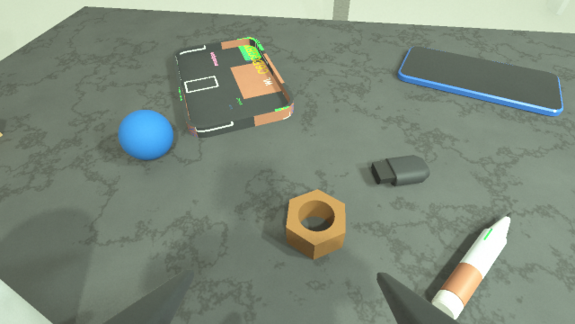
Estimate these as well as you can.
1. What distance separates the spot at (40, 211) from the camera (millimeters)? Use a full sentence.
Looking through the camera, the spot at (40, 211) is about 239 mm away.
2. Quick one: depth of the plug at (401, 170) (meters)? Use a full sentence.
Measured from the camera, the plug at (401, 170) is 0.243 m away.
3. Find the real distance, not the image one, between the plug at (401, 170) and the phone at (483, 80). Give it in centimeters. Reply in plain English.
Straight-line distance, the plug at (401, 170) to the phone at (483, 80): 18.1 cm.
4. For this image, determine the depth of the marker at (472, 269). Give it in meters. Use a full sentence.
The z-distance from the camera to the marker at (472, 269) is 0.188 m.
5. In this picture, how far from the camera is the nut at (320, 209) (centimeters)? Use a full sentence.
From the viewpoint of this photo, the nut at (320, 209) is 22.4 cm away.
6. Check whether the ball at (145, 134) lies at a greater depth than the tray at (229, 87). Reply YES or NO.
NO.
